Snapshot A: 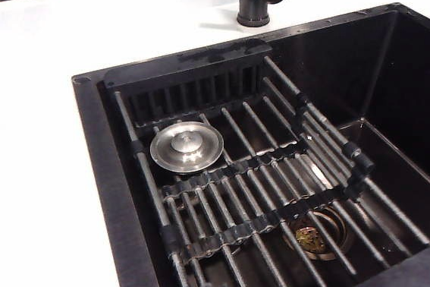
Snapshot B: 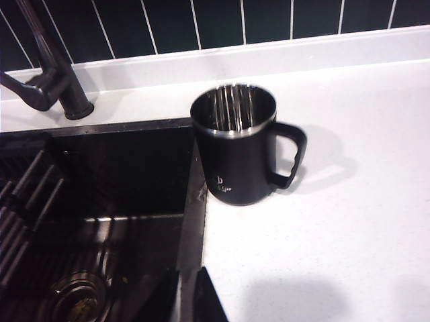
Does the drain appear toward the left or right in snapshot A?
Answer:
right
